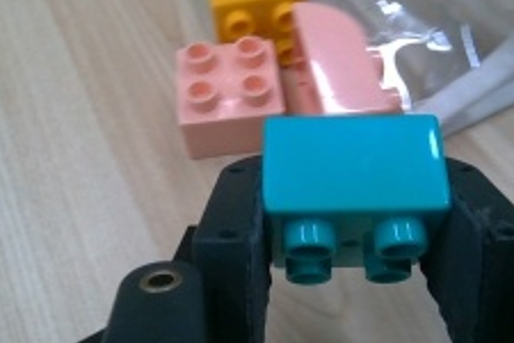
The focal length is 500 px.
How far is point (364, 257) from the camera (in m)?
0.09
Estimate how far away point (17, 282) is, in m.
0.14
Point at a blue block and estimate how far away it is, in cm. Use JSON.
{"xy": [355, 168], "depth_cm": 8.2}
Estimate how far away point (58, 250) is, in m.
0.15
